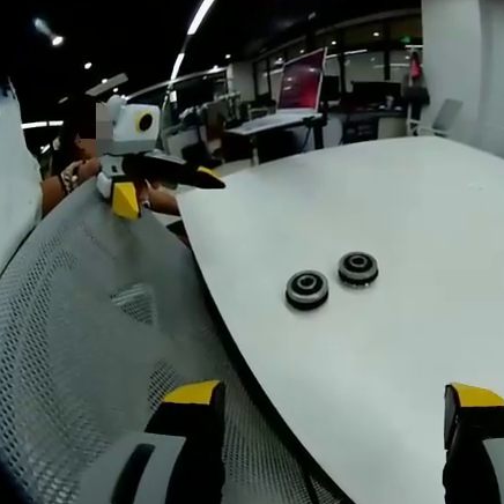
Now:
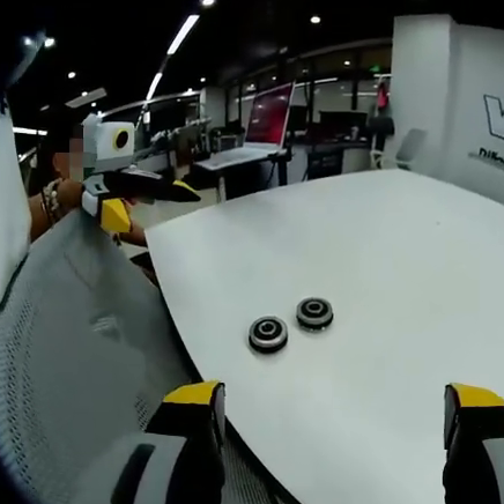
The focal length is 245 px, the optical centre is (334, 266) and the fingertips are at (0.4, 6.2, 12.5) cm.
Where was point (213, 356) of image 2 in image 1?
[245, 316]
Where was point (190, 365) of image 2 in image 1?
[221, 326]
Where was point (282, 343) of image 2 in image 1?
[322, 299]
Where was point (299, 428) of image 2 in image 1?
[338, 394]
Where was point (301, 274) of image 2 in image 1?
[341, 230]
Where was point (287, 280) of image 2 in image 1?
[327, 236]
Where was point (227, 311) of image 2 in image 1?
[262, 269]
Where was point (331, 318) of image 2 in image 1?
[375, 273]
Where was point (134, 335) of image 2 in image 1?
[164, 301]
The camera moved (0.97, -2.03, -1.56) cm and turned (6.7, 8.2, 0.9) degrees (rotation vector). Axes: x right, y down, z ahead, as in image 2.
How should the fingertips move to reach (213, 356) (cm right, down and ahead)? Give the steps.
Match in image 1: (245, 316)
Lens distortion: too large to triangulate
Depth ≈ 23.3 cm
Right of the camera ≈ -13.4 cm
Down from the camera ≈ 9.9 cm
From the fingertips = (right, down, depth) - fingertips = (-13.4, 9.9, 23.3) - (0.4, 6.2, 12.5) = (-13.8, 3.7, 10.8) cm
Would the fingertips close on that exact spot? no
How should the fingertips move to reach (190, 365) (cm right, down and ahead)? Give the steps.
Match in image 1: (221, 326)
Lens distortion: too large to triangulate
Depth ≈ 23.9 cm
Right of the camera ≈ -17.3 cm
Down from the camera ≈ 11.9 cm
From the fingertips = (right, down, depth) - fingertips = (-17.3, 11.9, 23.9) - (0.4, 6.2, 12.5) = (-17.7, 5.7, 11.4) cm
Would the fingertips close on that exact spot? no
